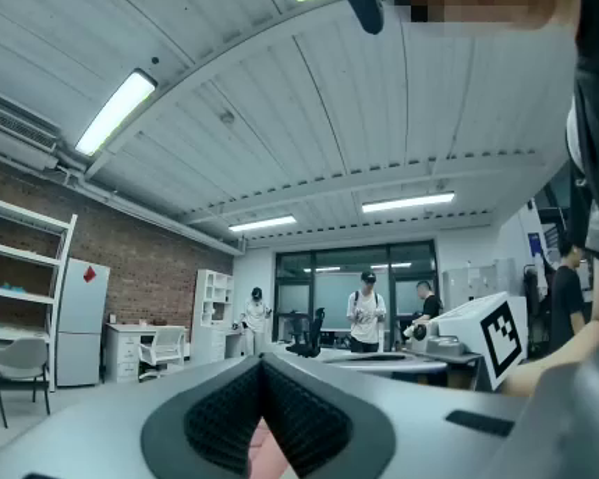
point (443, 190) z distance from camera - 120.3 inches.
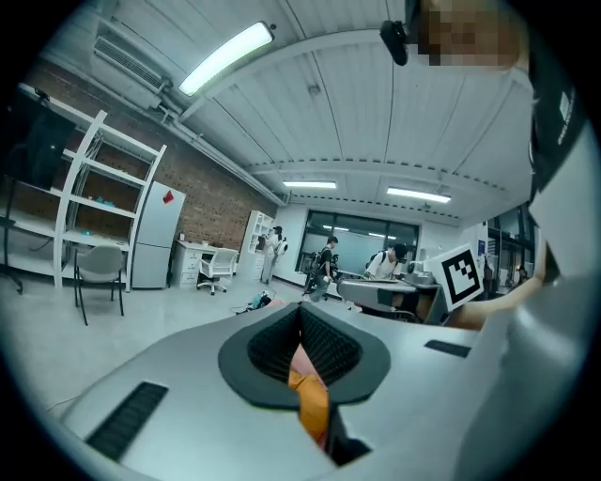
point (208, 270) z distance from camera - 84.5 inches.
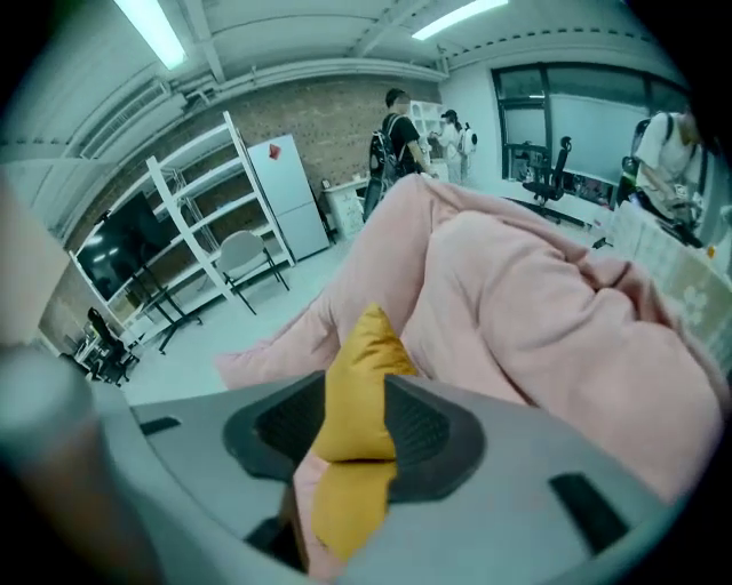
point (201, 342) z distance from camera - 59.0 inches.
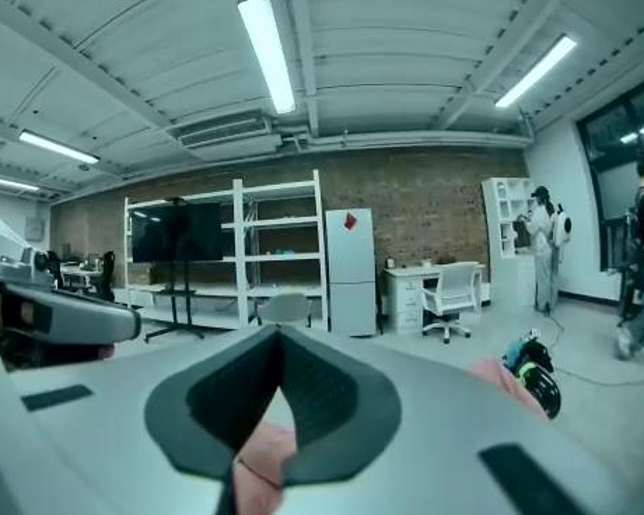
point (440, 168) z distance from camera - 118.4 inches.
